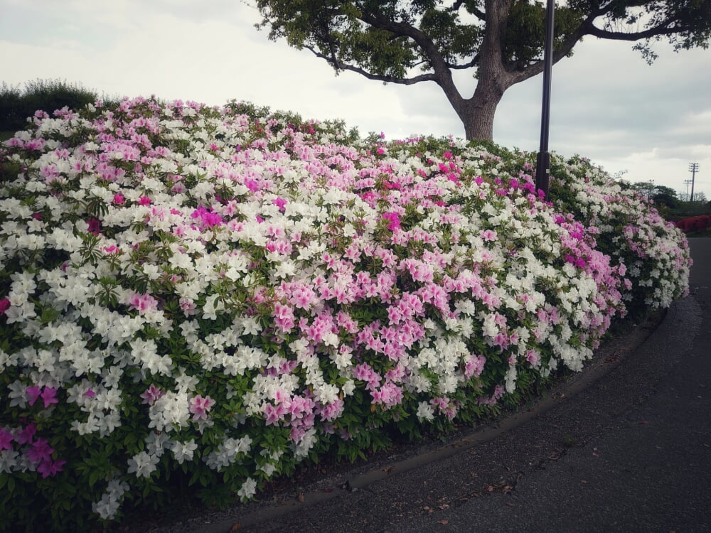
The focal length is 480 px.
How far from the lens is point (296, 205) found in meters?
4.28

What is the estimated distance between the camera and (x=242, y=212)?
4105mm

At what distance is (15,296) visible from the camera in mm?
2904

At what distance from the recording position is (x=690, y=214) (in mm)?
40938

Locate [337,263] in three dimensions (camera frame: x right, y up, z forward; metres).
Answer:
(-0.14, 0.02, 3.74)

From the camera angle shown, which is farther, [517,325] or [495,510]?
[517,325]

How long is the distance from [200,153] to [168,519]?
3.72 meters

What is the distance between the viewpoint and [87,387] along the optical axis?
2.82m

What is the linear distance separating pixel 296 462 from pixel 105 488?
1180 mm

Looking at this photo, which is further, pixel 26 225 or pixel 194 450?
pixel 26 225

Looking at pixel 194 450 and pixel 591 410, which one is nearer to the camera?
pixel 194 450

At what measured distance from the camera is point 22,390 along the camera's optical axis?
272cm

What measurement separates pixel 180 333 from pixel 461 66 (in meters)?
16.4

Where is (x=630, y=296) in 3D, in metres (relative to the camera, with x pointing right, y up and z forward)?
(4.14, -0.46, 7.21)

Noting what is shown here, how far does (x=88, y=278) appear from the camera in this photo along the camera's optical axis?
320cm

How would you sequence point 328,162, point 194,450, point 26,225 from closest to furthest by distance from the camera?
1. point 194,450
2. point 26,225
3. point 328,162

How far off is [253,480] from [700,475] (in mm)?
3225

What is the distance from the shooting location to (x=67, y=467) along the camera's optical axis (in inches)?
110

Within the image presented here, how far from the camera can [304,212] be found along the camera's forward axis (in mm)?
4281

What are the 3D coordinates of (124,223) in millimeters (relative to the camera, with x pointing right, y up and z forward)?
(-1795, 335, 3723)

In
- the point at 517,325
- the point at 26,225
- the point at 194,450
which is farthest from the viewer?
the point at 517,325

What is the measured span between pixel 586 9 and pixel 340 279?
1638cm

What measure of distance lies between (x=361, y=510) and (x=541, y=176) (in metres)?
6.03
